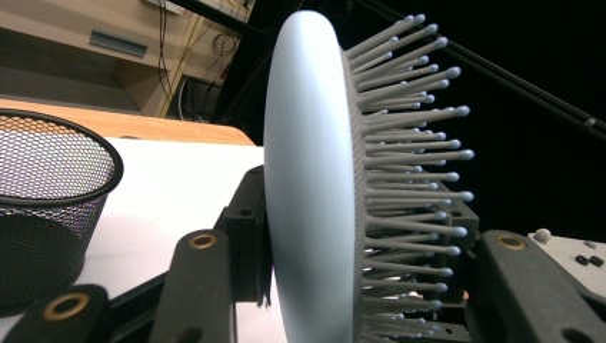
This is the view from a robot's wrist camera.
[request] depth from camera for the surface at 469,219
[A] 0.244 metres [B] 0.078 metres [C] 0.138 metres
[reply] [B]
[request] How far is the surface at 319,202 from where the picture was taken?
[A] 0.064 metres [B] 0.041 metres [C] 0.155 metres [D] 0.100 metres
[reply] [A]
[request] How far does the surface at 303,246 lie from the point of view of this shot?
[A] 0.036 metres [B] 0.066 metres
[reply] [B]
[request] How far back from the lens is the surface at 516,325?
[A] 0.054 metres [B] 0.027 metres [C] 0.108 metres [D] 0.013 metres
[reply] [A]
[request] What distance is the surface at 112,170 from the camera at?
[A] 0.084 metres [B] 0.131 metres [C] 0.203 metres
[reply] [C]
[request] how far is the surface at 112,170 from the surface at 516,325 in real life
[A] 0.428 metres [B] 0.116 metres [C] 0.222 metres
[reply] [C]
